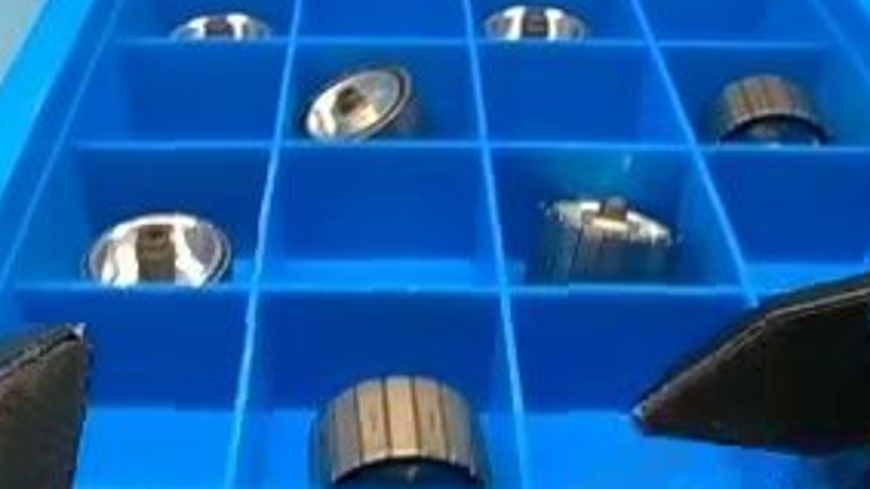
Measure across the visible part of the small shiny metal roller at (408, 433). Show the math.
Real size ≈ 3.1 cm
Opposite edges: (315, 433), (481, 433)
Size in pixels = 481 − 315 = 166 px
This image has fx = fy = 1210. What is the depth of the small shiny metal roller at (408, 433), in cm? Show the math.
Distance from the camera = focal length × real size / size in pixels = 1210 × 3.1 / 166 = 22.6 cm
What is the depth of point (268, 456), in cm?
24.1
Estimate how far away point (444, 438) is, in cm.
21.8
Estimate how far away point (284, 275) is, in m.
0.295
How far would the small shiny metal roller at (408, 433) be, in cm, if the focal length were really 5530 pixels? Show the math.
Distance from the camera = focal length × real size / size in pixels = 5530 × 3.1 / 166 = 103.3 cm
